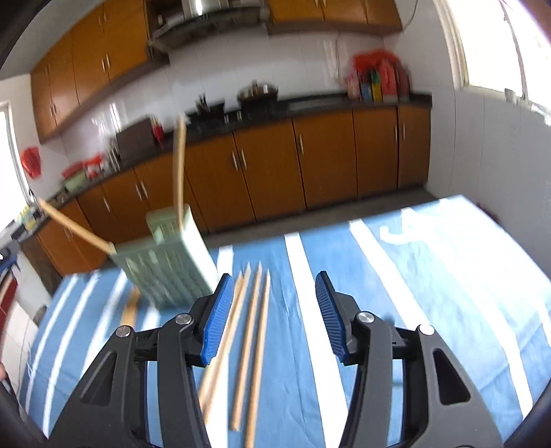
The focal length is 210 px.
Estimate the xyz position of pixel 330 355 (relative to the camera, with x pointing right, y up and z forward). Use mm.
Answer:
(66, -159, 215)

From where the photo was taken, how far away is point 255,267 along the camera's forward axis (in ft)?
1.213

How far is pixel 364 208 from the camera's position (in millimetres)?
1539

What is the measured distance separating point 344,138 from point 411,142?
60.4 cm

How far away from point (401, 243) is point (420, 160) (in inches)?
61.85

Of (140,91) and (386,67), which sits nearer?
(386,67)

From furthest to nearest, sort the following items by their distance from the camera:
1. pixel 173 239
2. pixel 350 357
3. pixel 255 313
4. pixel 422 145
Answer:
pixel 422 145, pixel 255 313, pixel 173 239, pixel 350 357

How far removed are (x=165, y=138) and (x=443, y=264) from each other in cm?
208.1

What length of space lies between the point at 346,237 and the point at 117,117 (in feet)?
7.457

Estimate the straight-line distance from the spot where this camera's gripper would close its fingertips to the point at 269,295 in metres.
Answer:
0.199

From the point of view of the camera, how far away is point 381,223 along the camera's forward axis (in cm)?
40.3

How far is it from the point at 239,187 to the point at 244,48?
4.100ft

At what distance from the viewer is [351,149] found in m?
1.359

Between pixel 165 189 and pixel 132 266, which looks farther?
pixel 165 189

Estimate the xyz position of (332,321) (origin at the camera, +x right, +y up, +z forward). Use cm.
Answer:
(2.4, -4.1, 8.1)

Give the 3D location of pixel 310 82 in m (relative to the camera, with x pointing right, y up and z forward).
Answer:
(0.308, 1.244, 1.565)

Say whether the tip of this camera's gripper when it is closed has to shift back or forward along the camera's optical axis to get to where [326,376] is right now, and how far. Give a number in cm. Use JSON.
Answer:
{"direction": "forward", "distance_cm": 6.3}

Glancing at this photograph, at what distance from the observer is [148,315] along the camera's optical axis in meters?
0.306

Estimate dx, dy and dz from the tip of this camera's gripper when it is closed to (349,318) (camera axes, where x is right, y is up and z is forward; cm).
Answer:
(2.8, -0.1, -5.4)

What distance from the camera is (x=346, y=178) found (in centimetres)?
147.7

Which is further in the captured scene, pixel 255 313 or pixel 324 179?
pixel 324 179

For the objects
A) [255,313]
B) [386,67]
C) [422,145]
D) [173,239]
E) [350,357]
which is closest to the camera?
[350,357]

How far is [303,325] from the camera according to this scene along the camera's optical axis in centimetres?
25.9

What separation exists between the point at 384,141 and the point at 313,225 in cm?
83.0

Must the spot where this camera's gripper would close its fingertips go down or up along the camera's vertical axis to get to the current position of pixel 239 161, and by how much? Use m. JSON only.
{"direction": "up", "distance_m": 0.443}

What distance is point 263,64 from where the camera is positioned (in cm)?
144.4

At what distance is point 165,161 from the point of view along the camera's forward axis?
4.125ft
